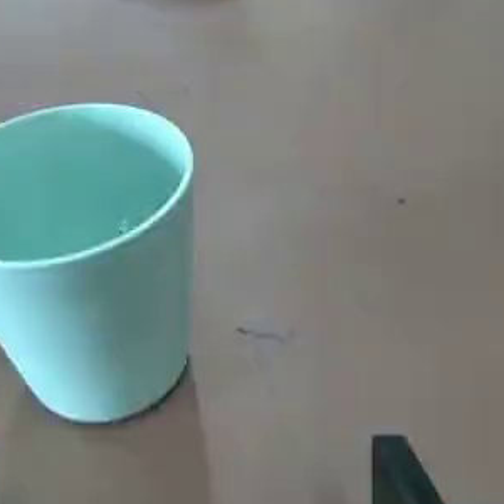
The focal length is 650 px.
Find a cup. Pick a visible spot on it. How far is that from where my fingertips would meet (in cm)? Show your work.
Where the fingertips would meet: at (186, 440), depth: about 15.6 cm
Cup: at (57, 217), depth: about 22.2 cm
Ahead = object depth - fingertip depth = 22.2 - 15.6 = 6.6 cm
Right of the fingertips: about -4.7 cm
Down from the fingertips: about -5.3 cm
Straight-line distance = sqrt(ahead^2 + right^2 + down^2) = sqrt(6.6^2 + (-4.7)^2 + (-5.3)^2) = 9.7 cm
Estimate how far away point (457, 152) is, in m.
0.321
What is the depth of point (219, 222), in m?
0.291
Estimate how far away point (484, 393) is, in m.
0.213
